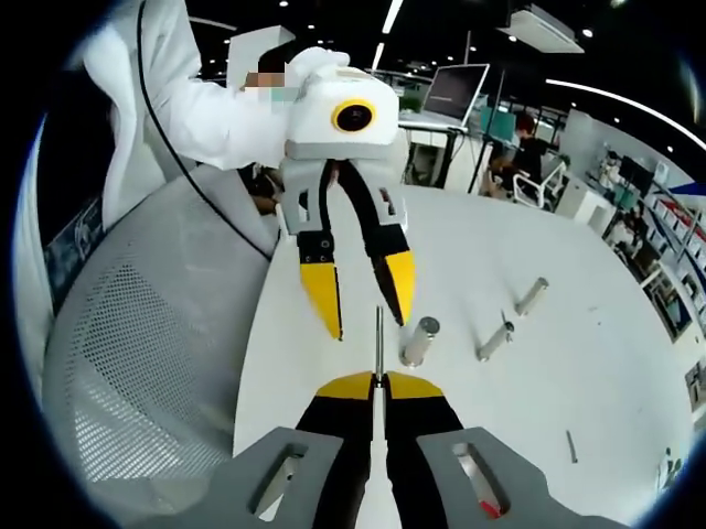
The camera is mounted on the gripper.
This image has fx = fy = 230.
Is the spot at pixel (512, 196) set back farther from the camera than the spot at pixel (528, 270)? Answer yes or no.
yes
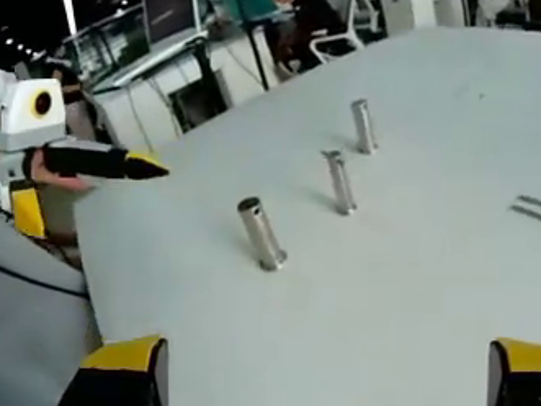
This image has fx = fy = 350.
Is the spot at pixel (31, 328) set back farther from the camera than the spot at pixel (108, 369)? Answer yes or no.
yes
